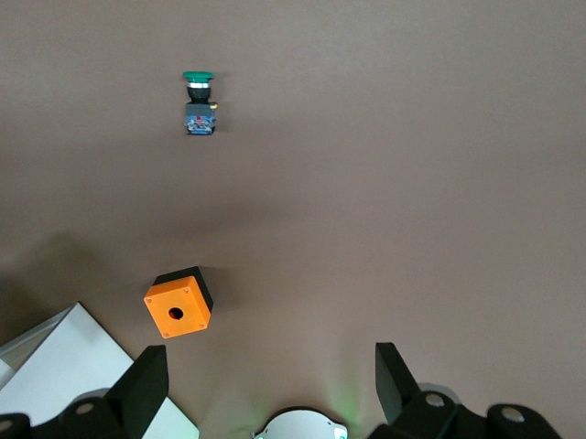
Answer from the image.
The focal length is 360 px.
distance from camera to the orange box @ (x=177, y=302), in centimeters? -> 52.4 cm.
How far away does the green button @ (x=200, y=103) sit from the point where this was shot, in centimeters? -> About 46.1 cm from the camera.
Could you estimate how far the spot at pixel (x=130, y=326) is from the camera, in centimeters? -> About 61.0 cm from the camera.
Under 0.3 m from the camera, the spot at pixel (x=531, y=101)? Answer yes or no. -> No.
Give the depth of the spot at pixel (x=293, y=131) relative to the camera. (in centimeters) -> That's 50.0 cm.
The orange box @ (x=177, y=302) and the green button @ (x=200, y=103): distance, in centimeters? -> Best guess: 28.6 cm.
